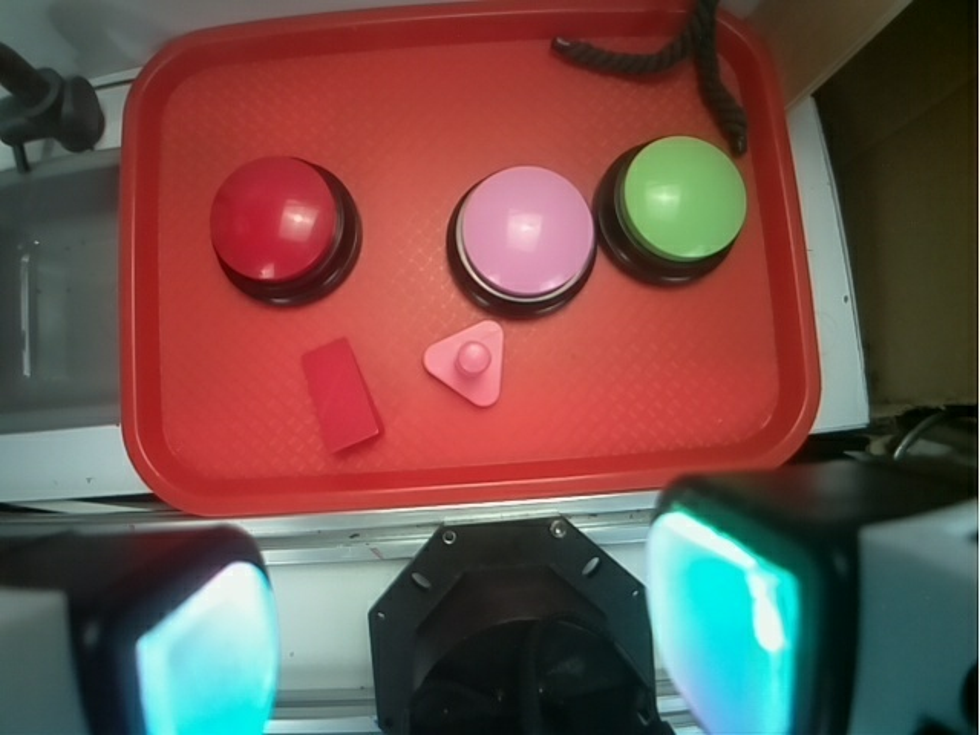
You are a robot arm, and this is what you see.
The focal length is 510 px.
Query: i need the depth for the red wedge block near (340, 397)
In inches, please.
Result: about 11 inches
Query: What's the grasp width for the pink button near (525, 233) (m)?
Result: about 0.08 meters
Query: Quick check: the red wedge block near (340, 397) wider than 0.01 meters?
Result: yes
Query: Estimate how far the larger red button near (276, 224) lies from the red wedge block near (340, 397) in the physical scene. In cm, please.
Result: about 10 centimeters
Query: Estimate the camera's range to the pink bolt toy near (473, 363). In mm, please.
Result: about 282 millimeters
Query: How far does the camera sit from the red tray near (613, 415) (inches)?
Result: about 12 inches
